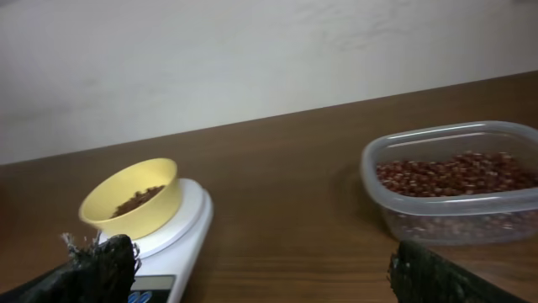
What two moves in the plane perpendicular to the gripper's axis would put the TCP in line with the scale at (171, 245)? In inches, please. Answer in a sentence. It's 4.4 inches to the left and 6.2 inches down in the gripper's frame.
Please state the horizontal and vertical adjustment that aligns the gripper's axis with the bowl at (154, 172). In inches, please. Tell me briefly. Go 6.4 inches to the left and 4.7 inches down.
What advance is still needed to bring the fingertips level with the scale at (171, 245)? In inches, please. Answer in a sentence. To be level with the scale at (171, 245), the gripper must still advance 6.6 inches.
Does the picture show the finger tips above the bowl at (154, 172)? No.
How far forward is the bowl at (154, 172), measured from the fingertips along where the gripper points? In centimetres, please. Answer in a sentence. The fingertips would draw even with the bowl at (154, 172) after a forward move of 26.9 centimetres.
